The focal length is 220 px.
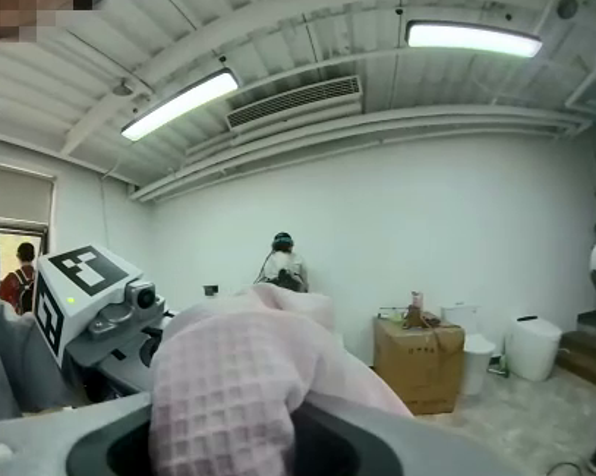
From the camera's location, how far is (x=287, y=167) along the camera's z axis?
105.90 inches

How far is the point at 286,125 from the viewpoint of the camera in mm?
2165

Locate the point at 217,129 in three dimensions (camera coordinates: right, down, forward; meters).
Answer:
(-0.863, -1.286, 2.386)

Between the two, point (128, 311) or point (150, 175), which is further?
point (150, 175)

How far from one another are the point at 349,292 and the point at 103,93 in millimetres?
3070

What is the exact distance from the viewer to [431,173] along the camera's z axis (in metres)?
2.332

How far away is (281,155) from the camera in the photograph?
8.712ft

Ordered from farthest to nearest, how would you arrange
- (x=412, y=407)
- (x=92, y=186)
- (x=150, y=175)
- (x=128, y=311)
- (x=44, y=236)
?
(x=150, y=175)
(x=92, y=186)
(x=44, y=236)
(x=412, y=407)
(x=128, y=311)

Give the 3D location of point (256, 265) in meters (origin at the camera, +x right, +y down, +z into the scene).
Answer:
(-0.479, 0.325, 2.585)

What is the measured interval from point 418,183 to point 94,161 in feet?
12.069

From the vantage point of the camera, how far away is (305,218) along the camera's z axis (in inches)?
100.46

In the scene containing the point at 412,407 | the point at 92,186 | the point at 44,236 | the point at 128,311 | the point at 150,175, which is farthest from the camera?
the point at 150,175

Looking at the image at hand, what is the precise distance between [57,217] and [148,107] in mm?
1622

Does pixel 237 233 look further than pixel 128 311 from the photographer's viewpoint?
Yes

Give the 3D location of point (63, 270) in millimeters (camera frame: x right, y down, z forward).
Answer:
(-177, 17, 109)

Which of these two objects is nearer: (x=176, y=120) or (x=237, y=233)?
(x=176, y=120)

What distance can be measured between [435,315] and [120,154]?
4048mm

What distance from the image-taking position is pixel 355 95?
191.4 centimetres

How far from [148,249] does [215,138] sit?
191.8 cm

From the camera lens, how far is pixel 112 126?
5.772 feet

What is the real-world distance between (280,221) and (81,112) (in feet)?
7.998

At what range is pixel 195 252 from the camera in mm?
2797

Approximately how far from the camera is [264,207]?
2.678 metres
